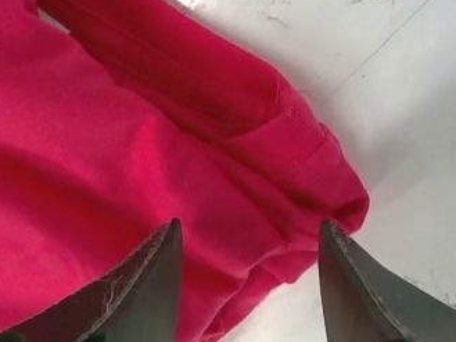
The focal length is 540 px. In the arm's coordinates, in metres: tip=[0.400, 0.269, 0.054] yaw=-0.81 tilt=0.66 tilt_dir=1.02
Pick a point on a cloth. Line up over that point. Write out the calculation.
Cloth: pixel (2, 154)
Where the gripper would land: (263, 213)
Error right in the picture ≈ -0.072 m
Error up in the picture ≈ 0.022 m
Picture right, in the arm's axes = (cos(yaw), sin(yaw)) = (cos(-0.81), sin(-0.81)) = (0.689, -0.724)
Picture up, in the arm's axes = (-sin(yaw), cos(yaw)) = (0.724, 0.689)
Move = error right · picture right + error up · picture up = -0.072 · (0.689, -0.724) + 0.022 · (0.724, 0.689) = (-0.034, 0.067) m
Goal = tip + move = (0.400, 0.269) + (-0.034, 0.067) = (0.366, 0.336) m
Length of the move = √((-0.034)² + 0.067²) = 0.075 m
Lined up before moving (within 0.02 m)? 0.075 ≥ 0.02, so no
